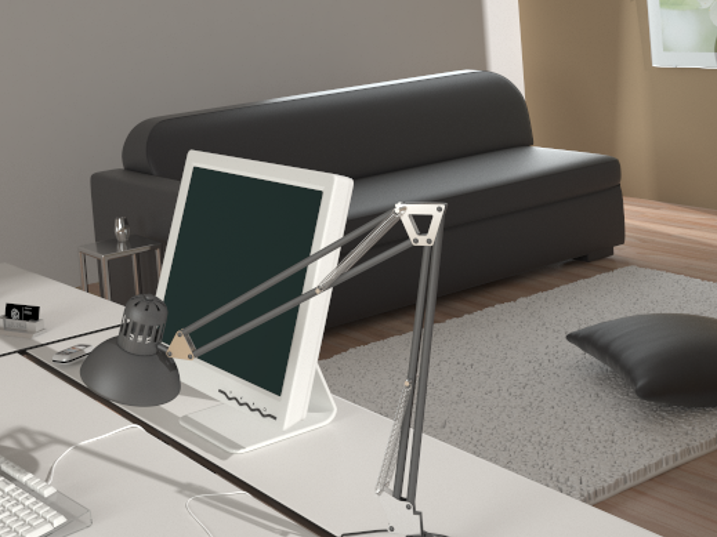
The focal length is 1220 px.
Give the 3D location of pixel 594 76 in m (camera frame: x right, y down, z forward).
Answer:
(1.35, -1.09, 6.94)

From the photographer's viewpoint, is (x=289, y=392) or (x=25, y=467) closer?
(x=289, y=392)

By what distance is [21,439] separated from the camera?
210cm

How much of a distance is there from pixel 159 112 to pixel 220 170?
3986mm

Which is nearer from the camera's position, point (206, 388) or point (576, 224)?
point (206, 388)

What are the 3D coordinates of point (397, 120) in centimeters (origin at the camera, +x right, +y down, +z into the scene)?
(18, -68, 562)

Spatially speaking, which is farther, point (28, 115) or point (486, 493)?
point (28, 115)

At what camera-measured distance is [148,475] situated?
75.7 inches

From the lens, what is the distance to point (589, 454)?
3.55m

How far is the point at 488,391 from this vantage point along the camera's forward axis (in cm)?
407

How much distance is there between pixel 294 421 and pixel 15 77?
4.08m

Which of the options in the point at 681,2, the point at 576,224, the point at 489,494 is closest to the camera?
the point at 489,494

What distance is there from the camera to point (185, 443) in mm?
2032

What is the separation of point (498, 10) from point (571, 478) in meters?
4.31

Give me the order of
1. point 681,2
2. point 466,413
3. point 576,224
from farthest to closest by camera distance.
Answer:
point 681,2, point 576,224, point 466,413

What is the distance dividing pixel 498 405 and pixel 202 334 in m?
2.03

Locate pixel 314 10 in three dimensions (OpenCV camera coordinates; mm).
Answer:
(-233, -1373, 6421)

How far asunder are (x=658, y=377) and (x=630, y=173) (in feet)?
11.0

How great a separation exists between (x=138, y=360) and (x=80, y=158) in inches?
169

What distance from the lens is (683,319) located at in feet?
13.3

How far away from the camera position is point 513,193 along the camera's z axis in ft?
17.1

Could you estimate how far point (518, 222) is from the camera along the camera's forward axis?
17.4ft

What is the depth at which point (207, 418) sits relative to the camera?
83.1 inches
